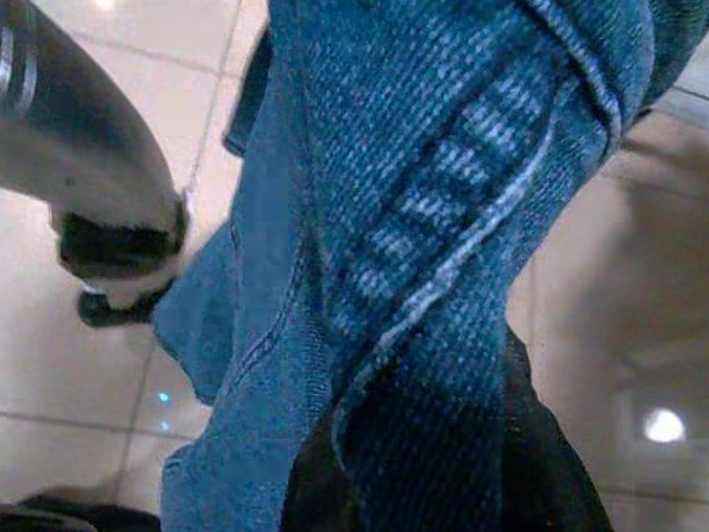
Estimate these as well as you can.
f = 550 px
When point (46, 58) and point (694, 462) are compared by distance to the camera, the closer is point (46, 58).
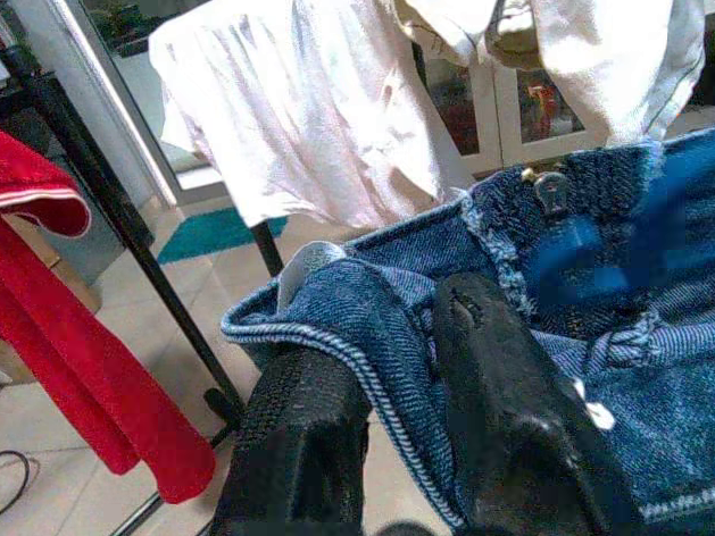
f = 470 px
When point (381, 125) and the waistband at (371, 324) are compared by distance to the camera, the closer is the waistband at (371, 324).
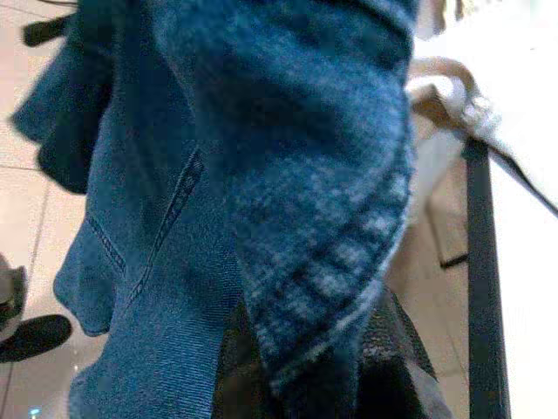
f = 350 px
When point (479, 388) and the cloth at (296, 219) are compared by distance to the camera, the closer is the cloth at (296, 219).
